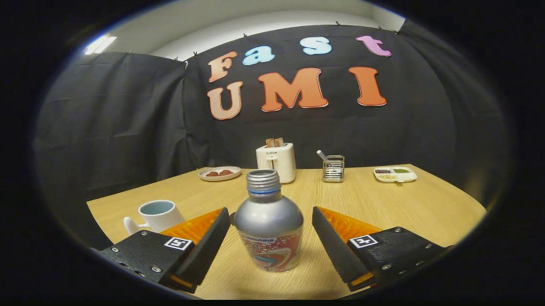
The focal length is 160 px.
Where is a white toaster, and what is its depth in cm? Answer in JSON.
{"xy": [276, 161], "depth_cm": 60.1}
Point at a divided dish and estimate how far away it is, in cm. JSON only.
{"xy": [395, 174], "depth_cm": 48.0}
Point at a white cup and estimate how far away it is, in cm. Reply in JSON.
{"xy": [157, 215], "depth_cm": 21.9}
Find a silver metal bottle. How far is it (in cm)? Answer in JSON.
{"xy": [268, 222], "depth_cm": 14.4}
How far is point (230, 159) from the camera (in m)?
1.09
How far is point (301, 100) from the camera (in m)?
0.84
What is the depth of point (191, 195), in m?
0.54
